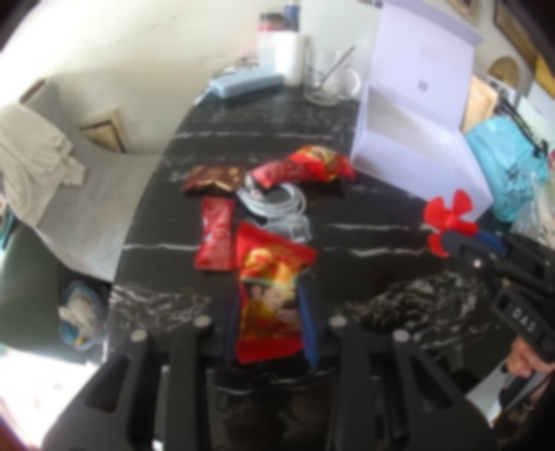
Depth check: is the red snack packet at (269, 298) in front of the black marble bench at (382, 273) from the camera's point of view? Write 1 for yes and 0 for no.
1
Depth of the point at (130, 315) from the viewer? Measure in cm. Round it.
About 15cm.
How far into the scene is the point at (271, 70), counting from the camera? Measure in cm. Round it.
40cm or so.
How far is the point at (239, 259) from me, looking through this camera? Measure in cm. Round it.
Close to 12cm.
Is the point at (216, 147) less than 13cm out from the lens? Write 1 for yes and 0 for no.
0
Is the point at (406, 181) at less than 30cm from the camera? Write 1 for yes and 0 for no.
1
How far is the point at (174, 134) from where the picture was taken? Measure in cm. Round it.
Somewhere near 29cm.
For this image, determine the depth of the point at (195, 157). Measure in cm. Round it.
Approximately 26cm.
